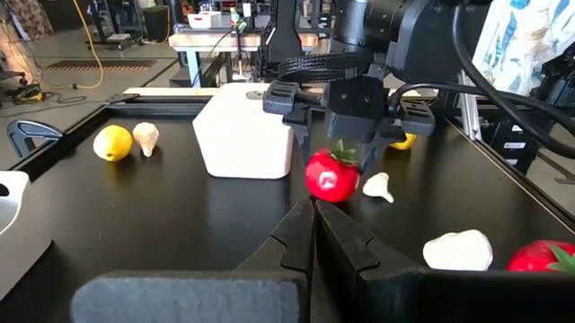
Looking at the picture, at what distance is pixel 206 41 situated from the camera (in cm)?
156.8

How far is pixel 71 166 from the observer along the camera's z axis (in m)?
0.444

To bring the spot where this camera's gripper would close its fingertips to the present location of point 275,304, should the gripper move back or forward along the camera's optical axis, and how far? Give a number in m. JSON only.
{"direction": "back", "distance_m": 0.075}

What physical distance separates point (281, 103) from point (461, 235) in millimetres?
212

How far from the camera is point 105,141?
439mm

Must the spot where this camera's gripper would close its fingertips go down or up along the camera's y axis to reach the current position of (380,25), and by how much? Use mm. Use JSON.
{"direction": "up", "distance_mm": 123}

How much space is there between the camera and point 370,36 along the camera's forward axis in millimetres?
234

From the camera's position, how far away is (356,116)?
9.49 inches

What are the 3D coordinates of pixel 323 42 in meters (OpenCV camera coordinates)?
(0.212, -0.743, 1.778)

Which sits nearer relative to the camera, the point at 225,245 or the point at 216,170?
the point at 225,245

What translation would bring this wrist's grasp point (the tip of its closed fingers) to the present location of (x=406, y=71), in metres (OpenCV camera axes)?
(0.074, -0.086, 0.099)

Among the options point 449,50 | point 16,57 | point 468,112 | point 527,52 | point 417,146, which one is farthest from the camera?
point 16,57

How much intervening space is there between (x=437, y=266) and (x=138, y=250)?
30.0 cm

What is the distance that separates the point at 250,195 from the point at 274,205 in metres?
0.039

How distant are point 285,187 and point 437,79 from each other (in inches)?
9.37

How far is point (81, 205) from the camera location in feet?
1.208

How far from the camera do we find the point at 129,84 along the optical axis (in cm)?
342.5

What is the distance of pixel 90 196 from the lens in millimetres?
382

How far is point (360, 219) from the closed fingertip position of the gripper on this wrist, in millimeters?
256

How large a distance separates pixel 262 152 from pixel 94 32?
19.218 feet

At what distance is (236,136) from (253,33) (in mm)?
1356

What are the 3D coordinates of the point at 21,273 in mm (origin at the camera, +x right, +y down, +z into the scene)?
(-255, 104, 275)

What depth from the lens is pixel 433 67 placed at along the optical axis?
21.2cm

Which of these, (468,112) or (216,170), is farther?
(468,112)

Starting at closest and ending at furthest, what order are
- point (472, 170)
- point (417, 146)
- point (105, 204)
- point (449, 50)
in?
point (449, 50) → point (105, 204) → point (472, 170) → point (417, 146)

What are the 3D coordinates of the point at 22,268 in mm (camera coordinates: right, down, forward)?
(-255, 100, 275)

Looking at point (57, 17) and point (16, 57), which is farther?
point (57, 17)
